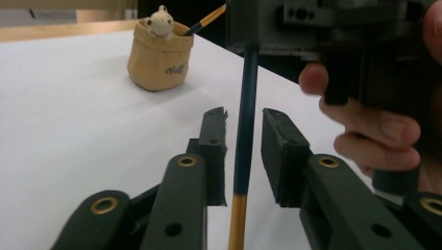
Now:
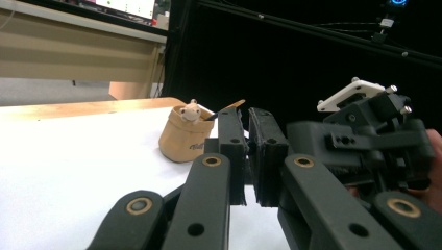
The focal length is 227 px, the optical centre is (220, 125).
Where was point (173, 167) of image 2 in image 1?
[148, 97]
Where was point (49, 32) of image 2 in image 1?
out of view
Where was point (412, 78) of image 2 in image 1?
out of view
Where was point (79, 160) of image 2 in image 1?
[23, 96]
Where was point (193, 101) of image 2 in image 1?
[162, 8]
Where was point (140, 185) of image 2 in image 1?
[107, 121]
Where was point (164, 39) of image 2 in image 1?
out of view
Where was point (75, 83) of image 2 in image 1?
[34, 15]
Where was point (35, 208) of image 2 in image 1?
out of view
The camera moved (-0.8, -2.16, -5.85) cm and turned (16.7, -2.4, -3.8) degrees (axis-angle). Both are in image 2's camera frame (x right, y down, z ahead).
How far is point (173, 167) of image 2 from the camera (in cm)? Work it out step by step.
Same point in image 1: (148, 97)
Lens distortion: small
With the camera's turn undone = (148, 97) rotated by (-16.7, 2.4, 3.8) degrees = (158, 159)
Shift in x = 158 − 173 = -15 px
Pixels from centre = 158 − 220 = -62 px
Depth = (focal length × move right − pixels from centre × move ahead) ÷ shift = (227 × (-0.8) − (-62) × (-5.85)) ÷ (-15) = (-181.6 − 362.7) ÷ (-15) = -544.3 ÷ (-15) = 36.3 cm
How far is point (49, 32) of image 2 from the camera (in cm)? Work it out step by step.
Same point in image 1: out of view, so can't triangulate
Depth by eye ≈ 127.8 cm
